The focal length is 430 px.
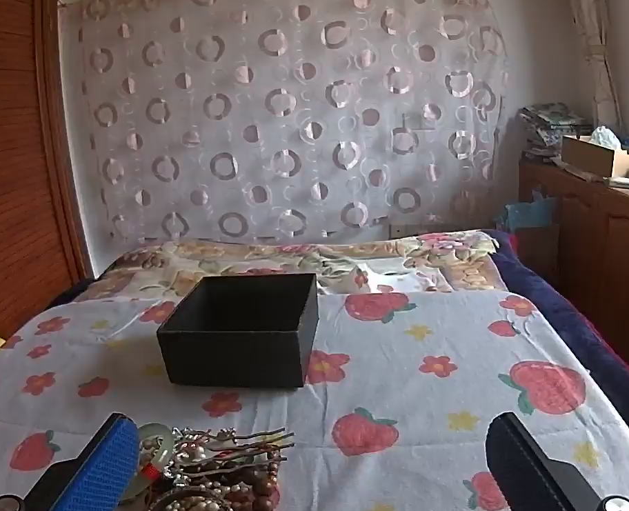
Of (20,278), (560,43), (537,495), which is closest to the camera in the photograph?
(537,495)

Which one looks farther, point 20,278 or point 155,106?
point 155,106

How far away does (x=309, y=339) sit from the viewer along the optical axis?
1.280 ft

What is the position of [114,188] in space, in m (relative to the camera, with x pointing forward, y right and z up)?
(2.197, -1.120, 0.398)

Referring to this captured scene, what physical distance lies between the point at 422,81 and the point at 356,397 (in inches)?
79.56

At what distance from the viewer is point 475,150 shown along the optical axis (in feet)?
6.881

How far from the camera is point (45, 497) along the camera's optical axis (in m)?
0.061

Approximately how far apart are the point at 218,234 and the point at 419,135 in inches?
47.15

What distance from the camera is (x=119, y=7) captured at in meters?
1.865

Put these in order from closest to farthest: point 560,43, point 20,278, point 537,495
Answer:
point 537,495 < point 20,278 < point 560,43

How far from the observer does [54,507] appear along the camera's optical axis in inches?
2.32

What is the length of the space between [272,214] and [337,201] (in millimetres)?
349

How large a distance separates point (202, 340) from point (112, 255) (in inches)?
89.04

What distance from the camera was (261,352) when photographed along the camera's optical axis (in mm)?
340

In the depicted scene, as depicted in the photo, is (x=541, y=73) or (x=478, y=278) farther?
(x=541, y=73)

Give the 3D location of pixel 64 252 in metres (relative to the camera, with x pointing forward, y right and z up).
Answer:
(1.298, -0.868, 0.029)

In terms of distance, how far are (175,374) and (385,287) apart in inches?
34.84

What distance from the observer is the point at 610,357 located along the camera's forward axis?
2.407 ft

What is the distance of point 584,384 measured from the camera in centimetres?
31.2

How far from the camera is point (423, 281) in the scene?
1.210 meters

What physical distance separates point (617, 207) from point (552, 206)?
450 mm

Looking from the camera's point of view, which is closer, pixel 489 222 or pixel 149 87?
pixel 149 87

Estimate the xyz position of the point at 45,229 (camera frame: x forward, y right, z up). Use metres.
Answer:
(1.184, -0.874, 0.104)
